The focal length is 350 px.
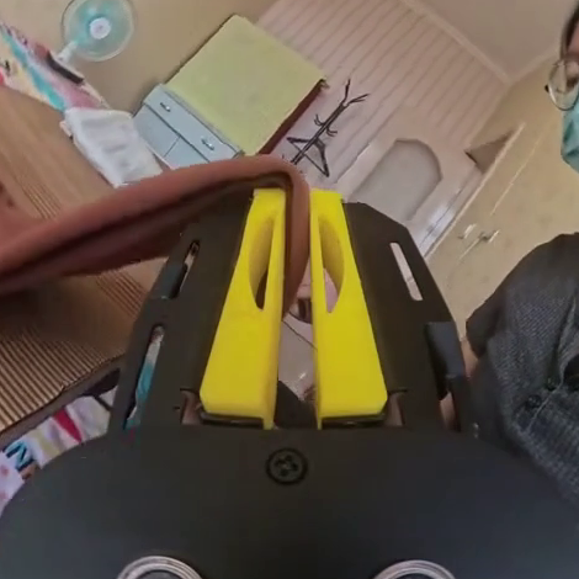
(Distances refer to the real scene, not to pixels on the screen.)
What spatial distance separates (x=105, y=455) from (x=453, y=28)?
161.13 inches

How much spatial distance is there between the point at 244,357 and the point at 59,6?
7.553 feet

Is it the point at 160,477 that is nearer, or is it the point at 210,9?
the point at 160,477

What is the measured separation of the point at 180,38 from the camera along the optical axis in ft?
7.39

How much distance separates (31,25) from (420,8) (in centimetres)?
357.0

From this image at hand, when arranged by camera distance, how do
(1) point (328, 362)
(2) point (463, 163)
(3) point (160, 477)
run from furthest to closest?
(2) point (463, 163) → (1) point (328, 362) → (3) point (160, 477)

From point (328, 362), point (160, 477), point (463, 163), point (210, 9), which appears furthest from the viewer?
point (463, 163)

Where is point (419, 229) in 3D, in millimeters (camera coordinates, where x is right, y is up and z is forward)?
(1185, 508, 3006)

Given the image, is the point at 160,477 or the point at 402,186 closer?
the point at 160,477

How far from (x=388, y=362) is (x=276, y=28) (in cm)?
368.6

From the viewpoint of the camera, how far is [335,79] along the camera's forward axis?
9.232ft

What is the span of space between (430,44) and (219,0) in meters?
2.15

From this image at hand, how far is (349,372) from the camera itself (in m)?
0.07

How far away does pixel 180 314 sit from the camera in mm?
82

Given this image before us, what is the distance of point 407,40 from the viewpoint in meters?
2.72

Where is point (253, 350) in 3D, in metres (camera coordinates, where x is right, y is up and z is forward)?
(-0.008, -0.013, 0.077)

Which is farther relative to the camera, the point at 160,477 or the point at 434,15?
the point at 434,15

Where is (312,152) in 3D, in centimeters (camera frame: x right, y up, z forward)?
(19.7, 119.2, 287.2)

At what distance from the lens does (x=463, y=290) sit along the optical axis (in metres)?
1.49

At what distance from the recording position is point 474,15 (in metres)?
2.30

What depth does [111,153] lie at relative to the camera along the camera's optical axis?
3.213 ft

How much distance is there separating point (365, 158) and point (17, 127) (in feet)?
9.13

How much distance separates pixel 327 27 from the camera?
2734 millimetres
